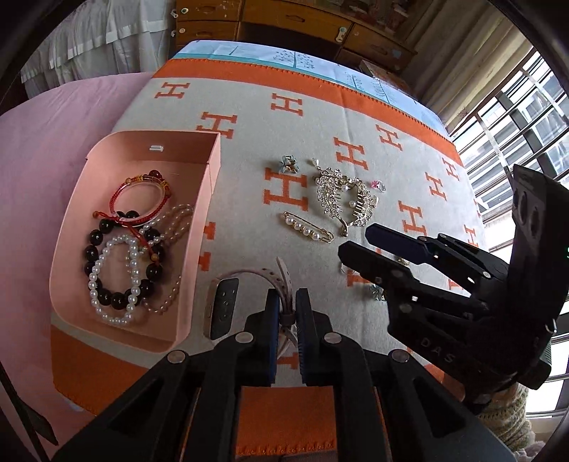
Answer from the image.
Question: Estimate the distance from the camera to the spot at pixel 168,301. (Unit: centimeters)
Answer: It's roughly 15.7 cm from the lens.

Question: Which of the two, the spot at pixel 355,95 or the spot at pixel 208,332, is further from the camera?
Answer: The spot at pixel 355,95 lies farther out.

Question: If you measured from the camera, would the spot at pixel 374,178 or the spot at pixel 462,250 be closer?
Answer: That's the spot at pixel 462,250.

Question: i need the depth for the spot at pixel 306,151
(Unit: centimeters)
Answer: Close to 24.3 cm.

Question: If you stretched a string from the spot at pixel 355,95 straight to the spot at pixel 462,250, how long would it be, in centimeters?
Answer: Around 33.6 cm.

